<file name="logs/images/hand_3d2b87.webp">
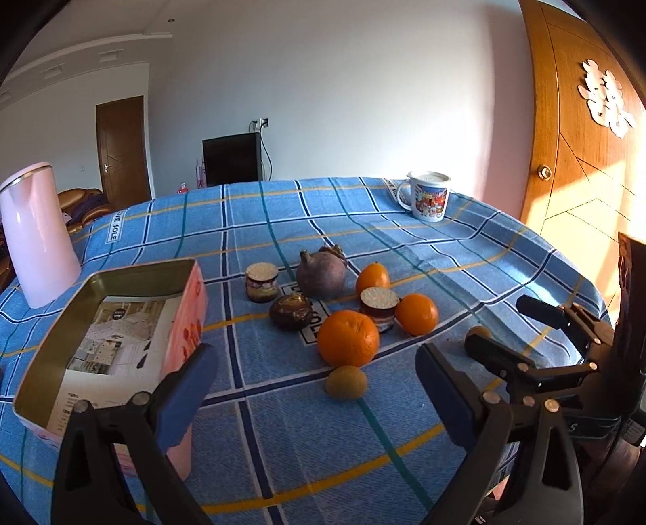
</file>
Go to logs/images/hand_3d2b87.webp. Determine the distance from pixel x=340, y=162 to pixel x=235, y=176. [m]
around 0.841 metres
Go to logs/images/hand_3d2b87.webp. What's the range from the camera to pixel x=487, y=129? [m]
around 0.773 metres
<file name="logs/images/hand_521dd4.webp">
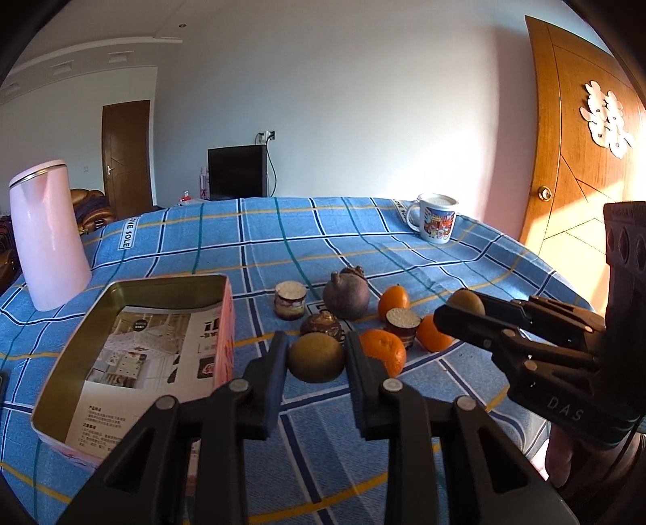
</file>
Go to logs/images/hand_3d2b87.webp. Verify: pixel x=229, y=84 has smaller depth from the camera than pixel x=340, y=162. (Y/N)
N
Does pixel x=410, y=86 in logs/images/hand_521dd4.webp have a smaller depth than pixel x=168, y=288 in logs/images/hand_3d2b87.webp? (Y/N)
N
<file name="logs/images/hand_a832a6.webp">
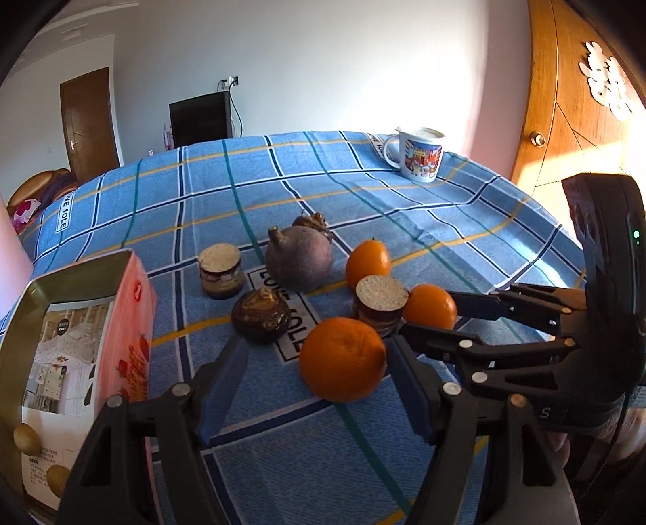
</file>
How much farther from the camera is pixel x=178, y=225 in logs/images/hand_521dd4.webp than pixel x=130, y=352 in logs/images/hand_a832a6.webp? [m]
0.297 metres
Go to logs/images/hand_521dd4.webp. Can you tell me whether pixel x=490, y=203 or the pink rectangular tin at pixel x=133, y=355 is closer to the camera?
the pink rectangular tin at pixel x=133, y=355
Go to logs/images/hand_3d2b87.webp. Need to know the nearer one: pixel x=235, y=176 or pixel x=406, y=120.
pixel x=406, y=120
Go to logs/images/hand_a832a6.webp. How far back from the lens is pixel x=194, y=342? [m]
around 0.144 metres
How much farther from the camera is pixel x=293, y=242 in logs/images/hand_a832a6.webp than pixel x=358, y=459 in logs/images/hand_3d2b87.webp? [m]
0.048 metres
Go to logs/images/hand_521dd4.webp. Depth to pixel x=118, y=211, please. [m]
around 2.990 metres
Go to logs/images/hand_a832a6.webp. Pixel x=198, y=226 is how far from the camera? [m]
around 0.253 metres
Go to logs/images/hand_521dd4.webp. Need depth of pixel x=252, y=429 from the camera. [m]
around 0.064 metres
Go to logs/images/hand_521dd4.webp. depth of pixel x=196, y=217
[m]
around 0.425 metres
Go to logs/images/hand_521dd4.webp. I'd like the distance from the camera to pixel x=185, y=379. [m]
around 0.171 metres
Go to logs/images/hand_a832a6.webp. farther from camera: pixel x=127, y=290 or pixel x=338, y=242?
pixel x=338, y=242
